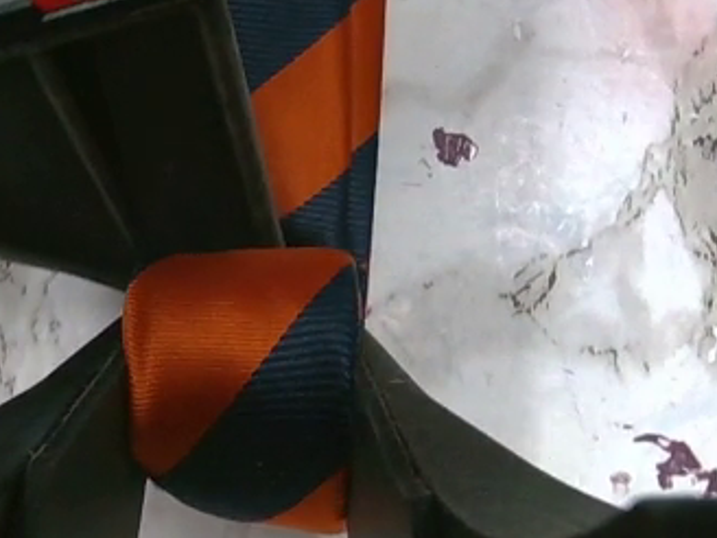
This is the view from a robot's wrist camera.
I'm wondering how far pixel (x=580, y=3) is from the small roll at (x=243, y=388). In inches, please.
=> about 4.6 inches
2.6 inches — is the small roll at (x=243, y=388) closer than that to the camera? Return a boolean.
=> false
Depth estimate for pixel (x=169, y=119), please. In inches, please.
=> about 4.8 inches
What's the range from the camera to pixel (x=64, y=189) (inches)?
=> about 5.0 inches
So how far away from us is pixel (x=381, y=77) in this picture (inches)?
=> about 7.0 inches
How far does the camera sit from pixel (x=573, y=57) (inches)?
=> about 7.3 inches
